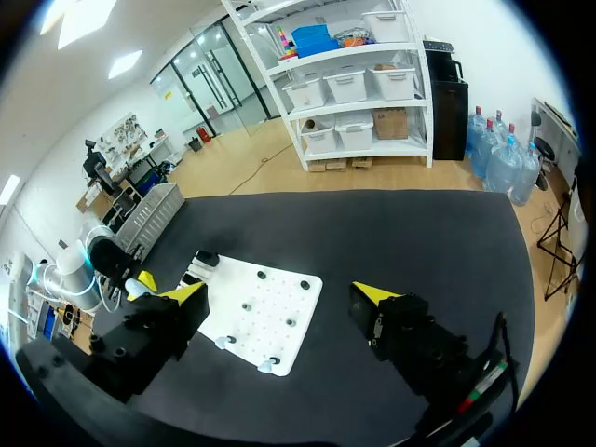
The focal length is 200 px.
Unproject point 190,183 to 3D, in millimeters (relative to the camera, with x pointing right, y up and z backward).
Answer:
(-1468, 515, -2740)

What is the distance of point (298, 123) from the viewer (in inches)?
65.01

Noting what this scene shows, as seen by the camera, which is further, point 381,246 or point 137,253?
point 137,253

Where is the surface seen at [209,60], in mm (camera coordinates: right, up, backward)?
(-1174, 2395, -2101)

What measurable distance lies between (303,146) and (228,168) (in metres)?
1.19

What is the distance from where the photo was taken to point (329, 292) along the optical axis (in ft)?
0.87

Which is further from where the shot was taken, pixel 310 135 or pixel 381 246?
pixel 310 135

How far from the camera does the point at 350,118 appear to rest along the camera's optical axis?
1.40m

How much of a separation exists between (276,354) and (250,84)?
3742 millimetres

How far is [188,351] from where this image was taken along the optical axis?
0.27 meters

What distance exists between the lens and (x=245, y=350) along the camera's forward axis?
0.789ft

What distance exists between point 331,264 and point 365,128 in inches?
54.06

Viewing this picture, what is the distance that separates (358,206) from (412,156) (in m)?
1.55

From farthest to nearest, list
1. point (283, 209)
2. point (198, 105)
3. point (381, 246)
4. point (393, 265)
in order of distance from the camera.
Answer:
point (198, 105)
point (283, 209)
point (381, 246)
point (393, 265)

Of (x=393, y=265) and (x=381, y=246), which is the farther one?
(x=381, y=246)

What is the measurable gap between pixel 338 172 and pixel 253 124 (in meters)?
2.40

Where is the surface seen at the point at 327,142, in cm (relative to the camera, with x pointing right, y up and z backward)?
(34.2, 63.2, -154.3)

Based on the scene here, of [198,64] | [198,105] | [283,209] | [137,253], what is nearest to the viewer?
[137,253]

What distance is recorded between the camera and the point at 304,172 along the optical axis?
1.84 m

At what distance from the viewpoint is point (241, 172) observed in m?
2.31

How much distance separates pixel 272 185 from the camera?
188.5 cm

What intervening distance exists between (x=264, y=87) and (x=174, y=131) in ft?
7.68

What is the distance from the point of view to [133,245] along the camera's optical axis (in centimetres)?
48.4
